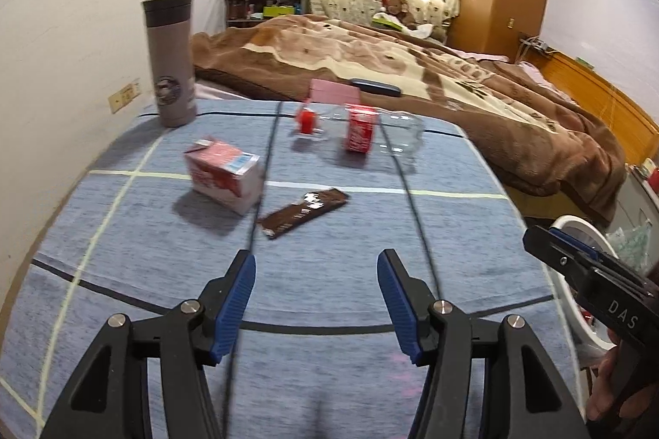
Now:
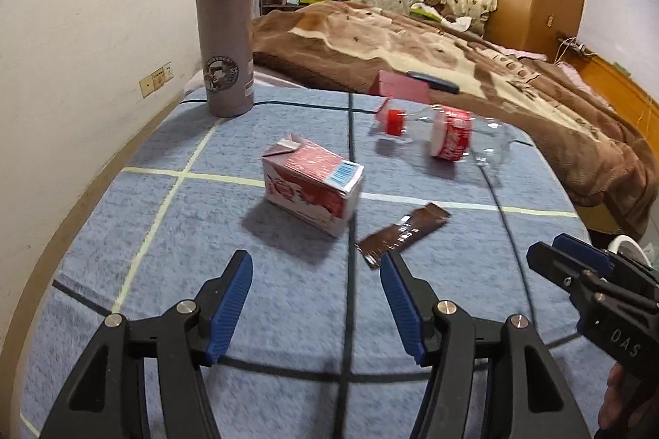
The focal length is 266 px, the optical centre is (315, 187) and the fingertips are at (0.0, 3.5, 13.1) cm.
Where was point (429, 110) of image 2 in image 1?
[340, 109]
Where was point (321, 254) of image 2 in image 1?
[229, 228]
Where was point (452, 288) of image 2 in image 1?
[344, 258]
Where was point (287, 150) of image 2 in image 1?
[202, 147]
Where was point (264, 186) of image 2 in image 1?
[191, 178]
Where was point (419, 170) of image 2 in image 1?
[328, 162]
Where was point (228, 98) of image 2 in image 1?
[173, 111]
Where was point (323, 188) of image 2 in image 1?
[225, 174]
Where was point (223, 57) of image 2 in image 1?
[168, 77]
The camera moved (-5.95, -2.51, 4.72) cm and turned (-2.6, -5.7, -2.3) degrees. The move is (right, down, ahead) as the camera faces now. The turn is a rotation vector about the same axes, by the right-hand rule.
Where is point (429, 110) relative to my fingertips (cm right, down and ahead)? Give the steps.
Match in image 1: (340, 109)
Lens distortion: too large to triangulate
Depth by eye ≈ 25.7 cm
Right of the camera ≈ 12.2 cm
Down from the camera ≈ -8.2 cm
Offset = (right, down, depth) - fingertips = (12.2, -8.2, 25.7) - (0.0, 3.5, 13.1) = (12.2, -11.7, 12.6) cm
If I closed now, would that point be between the fingertips? no
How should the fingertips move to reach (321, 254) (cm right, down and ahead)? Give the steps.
Match in image 1: (229, 228)
Lens distortion: too large to triangulate
Depth by eye ≈ 18.9 cm
Right of the camera = (x - centre x) * depth / focal length = (321 - 315) * 18.9 / 266 = 0.4 cm
Down from the camera = (y - centre y) * depth / focal length = (254 - 187) * 18.9 / 266 = 4.8 cm
Offset = (right, down, depth) - fingertips = (0.4, 4.8, 18.9) - (0.0, 3.5, 13.1) = (0.4, 1.3, 5.8) cm
If I closed now, would that point be between the fingertips? no
